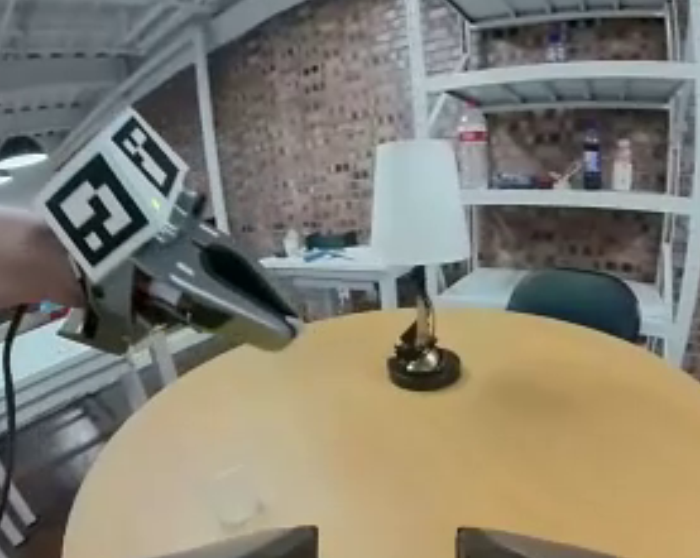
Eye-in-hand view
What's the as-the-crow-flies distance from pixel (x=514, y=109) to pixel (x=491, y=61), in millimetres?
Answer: Approximately 299 mm.
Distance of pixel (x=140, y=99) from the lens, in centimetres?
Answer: Approximately 380 cm.
